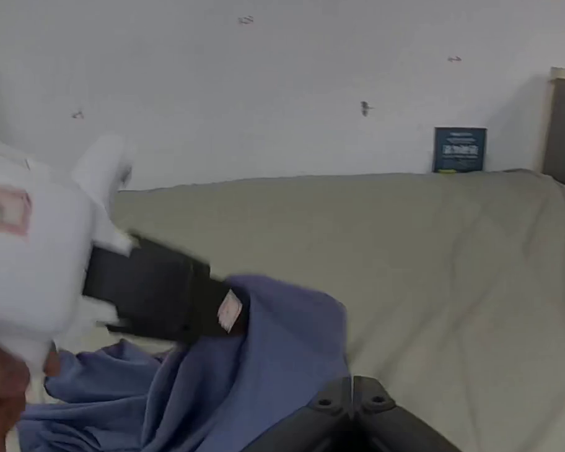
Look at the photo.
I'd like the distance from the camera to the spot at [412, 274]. 53.2 centimetres
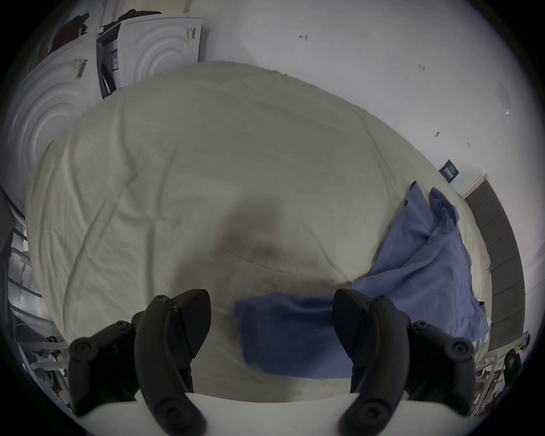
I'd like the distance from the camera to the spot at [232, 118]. 22.5 centimetres
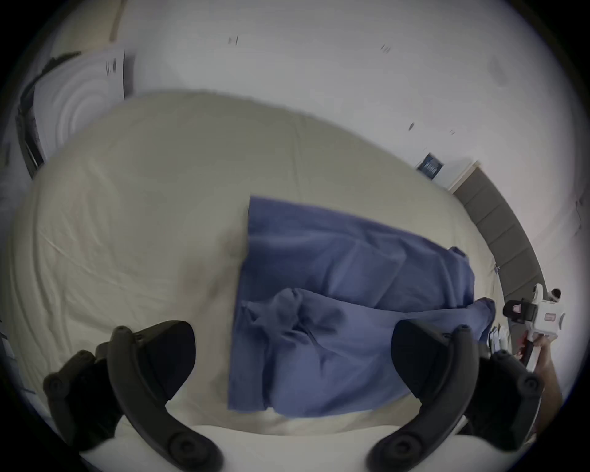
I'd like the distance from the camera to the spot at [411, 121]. 67.2 centimetres
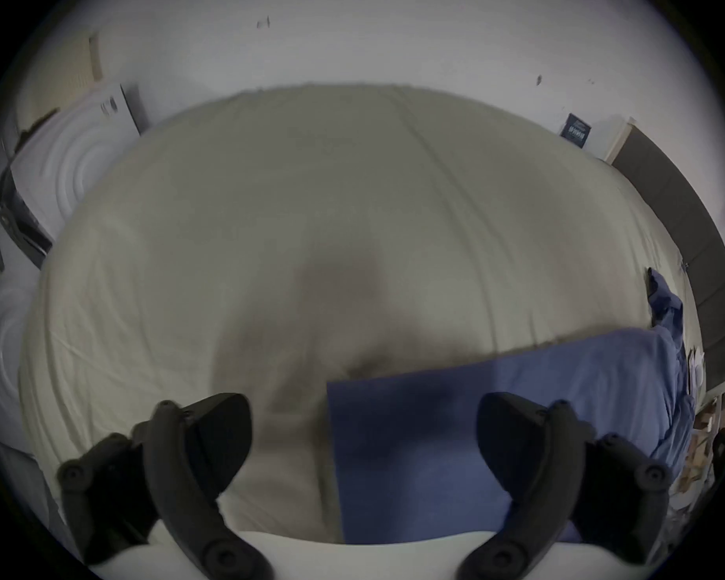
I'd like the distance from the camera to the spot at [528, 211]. 13.7 centimetres
